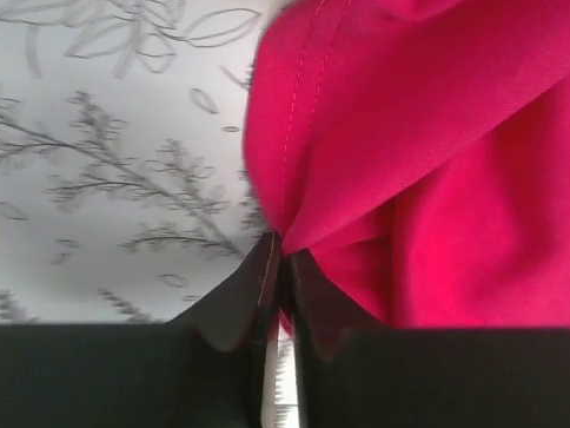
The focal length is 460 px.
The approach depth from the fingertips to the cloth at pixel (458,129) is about 12 millimeters.
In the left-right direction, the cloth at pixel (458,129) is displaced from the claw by 48 millimeters to the right.
